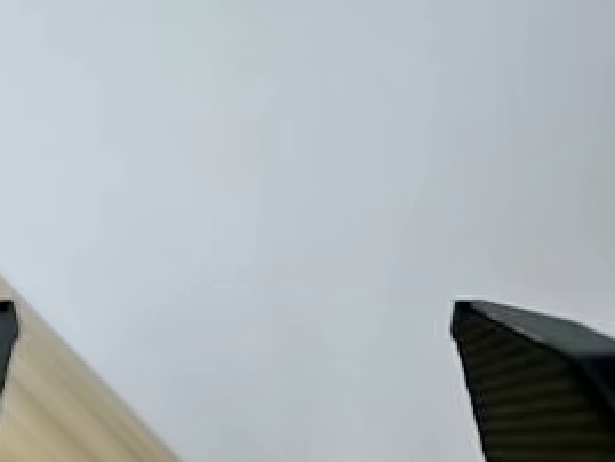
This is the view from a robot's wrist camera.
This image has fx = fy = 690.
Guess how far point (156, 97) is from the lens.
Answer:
roughly 24 inches
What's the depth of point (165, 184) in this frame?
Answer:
roughly 25 inches
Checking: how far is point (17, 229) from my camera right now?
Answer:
roughly 23 inches
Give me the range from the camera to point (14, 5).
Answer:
roughly 22 inches
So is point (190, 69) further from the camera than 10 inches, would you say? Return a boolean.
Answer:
true
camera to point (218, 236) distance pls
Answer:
roughly 26 inches
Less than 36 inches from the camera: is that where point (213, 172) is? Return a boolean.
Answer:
true
